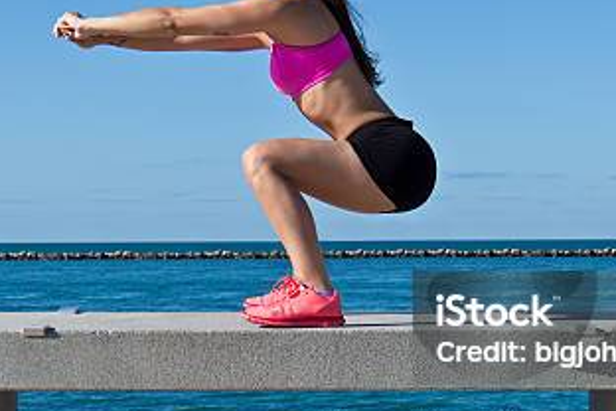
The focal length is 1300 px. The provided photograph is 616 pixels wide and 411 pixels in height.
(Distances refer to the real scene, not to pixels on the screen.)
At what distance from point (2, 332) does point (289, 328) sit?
1074 millimetres

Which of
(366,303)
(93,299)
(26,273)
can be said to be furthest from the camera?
(26,273)

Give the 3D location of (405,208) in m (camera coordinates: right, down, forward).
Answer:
(0.41, 0.01, 5.38)

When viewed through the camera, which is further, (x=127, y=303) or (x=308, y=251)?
(x=127, y=303)

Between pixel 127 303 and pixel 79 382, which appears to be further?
pixel 127 303

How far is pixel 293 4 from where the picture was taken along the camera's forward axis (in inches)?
204

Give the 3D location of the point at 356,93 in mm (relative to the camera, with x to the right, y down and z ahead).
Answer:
(198, -458, 5309)

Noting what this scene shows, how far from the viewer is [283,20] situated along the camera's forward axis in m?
5.17

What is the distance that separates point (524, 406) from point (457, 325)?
521 inches

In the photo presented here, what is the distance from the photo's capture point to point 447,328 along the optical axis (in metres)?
4.93

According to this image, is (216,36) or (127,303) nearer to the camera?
(216,36)

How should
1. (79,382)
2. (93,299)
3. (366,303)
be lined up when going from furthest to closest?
1. (93,299)
2. (366,303)
3. (79,382)

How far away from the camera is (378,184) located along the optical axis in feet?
17.3

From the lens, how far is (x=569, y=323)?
5137mm

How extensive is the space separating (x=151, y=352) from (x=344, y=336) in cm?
73

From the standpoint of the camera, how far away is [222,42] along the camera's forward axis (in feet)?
18.2

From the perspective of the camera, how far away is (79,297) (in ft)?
163

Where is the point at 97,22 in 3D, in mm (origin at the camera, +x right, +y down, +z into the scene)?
(-825, -717, 5073)

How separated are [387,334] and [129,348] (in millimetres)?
973

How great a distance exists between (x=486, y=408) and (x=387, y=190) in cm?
1432

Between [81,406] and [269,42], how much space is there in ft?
41.6

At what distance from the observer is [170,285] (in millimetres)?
58454

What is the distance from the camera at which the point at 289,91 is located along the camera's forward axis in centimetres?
542
